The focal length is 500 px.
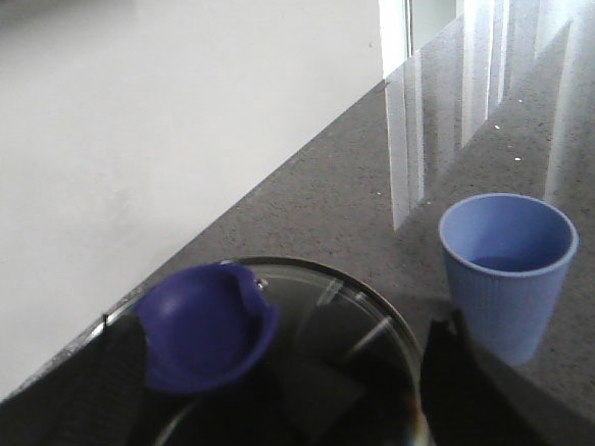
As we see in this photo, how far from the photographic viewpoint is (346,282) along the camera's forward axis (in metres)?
0.276

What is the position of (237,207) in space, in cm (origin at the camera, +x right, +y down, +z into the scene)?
(-6.9, -1.8, 57.4)

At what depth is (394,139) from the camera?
2.131 ft

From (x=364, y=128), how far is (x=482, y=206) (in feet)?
1.102

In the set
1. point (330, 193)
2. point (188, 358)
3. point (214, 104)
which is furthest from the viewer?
point (330, 193)

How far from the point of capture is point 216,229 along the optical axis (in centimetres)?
54.7

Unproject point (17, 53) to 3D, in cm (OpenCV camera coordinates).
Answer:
(-18.7, -11.3, 33.3)

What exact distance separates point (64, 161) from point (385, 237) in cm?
29.9

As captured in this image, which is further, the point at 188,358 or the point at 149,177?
the point at 149,177

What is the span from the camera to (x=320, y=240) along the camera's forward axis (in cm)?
51.4

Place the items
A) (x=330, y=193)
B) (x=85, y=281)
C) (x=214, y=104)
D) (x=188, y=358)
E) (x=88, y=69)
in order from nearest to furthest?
(x=188, y=358), (x=88, y=69), (x=85, y=281), (x=214, y=104), (x=330, y=193)

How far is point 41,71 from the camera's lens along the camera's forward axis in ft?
1.143

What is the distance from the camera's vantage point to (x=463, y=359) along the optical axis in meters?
0.094

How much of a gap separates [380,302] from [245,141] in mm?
343

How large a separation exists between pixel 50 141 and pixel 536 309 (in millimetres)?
357

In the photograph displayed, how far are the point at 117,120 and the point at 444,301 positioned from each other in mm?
311

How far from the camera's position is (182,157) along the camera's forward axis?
0.487 metres

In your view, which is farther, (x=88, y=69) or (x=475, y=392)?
(x=88, y=69)

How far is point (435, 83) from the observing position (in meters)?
0.759

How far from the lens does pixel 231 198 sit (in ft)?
1.876

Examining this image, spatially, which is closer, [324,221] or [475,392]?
[475,392]

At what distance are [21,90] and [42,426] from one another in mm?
335

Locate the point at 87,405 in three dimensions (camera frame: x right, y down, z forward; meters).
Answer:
(-0.033, 0.029, 0.081)
